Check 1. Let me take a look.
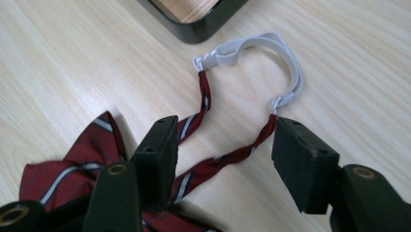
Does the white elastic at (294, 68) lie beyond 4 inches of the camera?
Yes.
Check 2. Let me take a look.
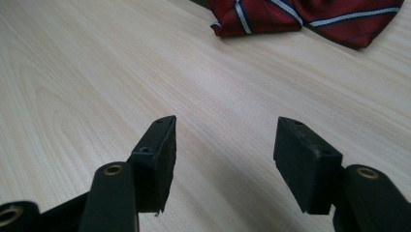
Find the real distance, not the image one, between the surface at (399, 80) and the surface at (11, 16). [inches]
Around 15.2 inches.
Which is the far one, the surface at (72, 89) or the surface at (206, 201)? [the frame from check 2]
The surface at (72, 89).
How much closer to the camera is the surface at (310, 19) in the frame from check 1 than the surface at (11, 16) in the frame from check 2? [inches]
3.5 inches.
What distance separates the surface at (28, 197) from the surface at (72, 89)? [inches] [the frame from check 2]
Around 3.5 inches.
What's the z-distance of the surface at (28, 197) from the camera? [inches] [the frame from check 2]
Around 5.7 inches.
